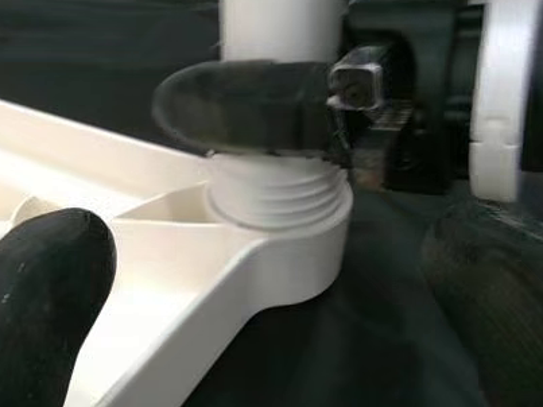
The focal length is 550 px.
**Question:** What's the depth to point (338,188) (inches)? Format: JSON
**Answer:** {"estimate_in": 7.6}

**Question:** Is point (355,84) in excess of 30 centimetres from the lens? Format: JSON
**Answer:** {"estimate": false}

